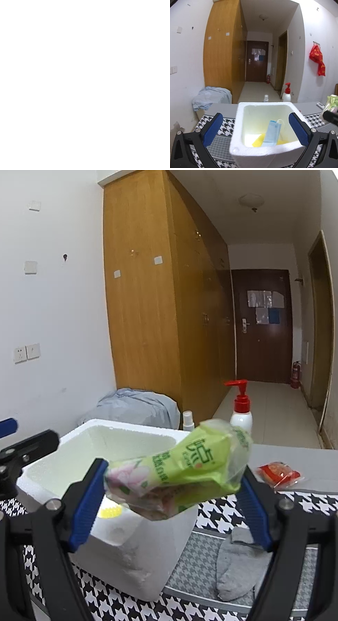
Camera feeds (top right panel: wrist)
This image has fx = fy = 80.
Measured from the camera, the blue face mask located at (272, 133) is 0.21 m away.
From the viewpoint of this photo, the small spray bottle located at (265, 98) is 0.39 m away.
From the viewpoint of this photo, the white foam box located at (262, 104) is 0.24 m away.
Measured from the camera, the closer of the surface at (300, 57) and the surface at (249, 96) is the surface at (300, 57).
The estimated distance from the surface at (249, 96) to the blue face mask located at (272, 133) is 2.18 m.
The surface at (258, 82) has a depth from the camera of 3.85 m.
